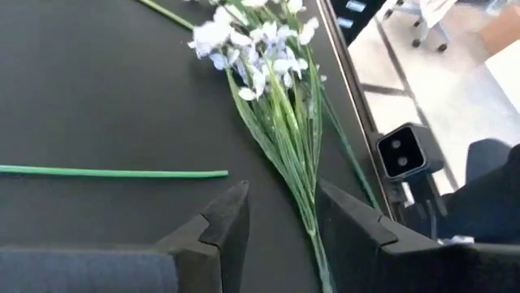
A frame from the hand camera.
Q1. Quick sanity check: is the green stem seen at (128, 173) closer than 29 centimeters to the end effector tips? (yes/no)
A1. yes

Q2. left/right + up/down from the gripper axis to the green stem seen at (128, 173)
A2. left 10.2 centimeters, down 2.3 centimeters

